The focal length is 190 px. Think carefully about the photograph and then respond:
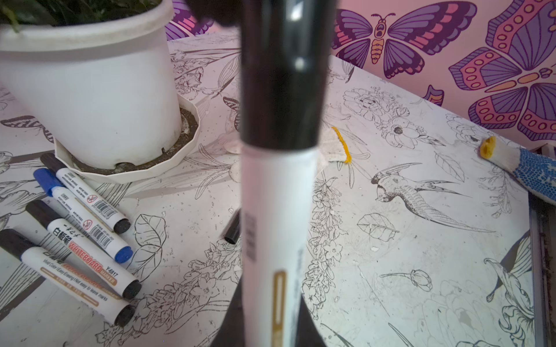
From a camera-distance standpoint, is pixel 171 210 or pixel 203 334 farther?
pixel 171 210

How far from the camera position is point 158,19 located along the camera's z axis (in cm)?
16.1

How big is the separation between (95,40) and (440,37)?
58.8cm

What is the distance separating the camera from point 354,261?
0.203 m

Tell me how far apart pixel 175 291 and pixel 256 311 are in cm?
14.9

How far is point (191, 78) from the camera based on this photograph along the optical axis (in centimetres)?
37.3

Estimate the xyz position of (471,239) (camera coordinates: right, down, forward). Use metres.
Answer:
(0.247, 0.080, 0.236)

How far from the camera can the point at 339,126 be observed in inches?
13.41

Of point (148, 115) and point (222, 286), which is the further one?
point (148, 115)

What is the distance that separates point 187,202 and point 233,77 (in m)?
0.274

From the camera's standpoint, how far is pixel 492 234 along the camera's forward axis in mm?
244

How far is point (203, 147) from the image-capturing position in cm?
27.1

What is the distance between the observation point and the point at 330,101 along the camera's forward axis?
38.8cm

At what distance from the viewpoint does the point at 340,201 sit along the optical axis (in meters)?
0.246

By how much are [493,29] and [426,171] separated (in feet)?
1.010

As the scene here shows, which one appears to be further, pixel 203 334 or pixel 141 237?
pixel 141 237

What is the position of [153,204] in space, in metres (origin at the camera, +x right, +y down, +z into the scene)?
(-0.123, 0.036, 0.212)
